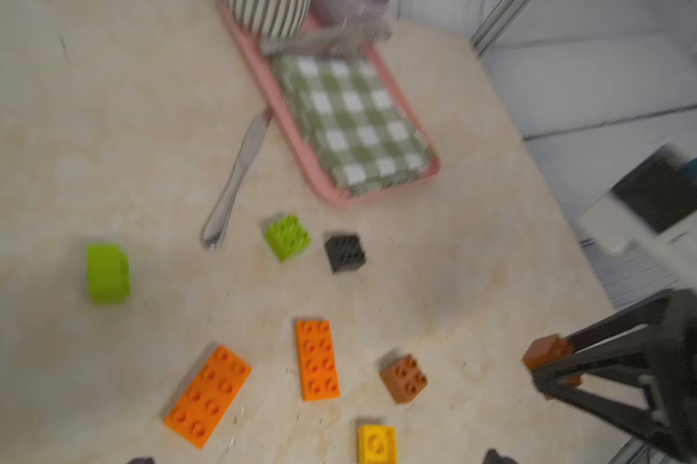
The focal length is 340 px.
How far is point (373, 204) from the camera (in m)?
0.41
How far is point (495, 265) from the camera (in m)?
0.47
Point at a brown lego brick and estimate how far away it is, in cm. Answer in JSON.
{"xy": [403, 377], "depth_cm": 31.4}
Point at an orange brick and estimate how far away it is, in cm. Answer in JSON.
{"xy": [209, 394], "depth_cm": 24.8}
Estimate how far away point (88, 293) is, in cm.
24.8
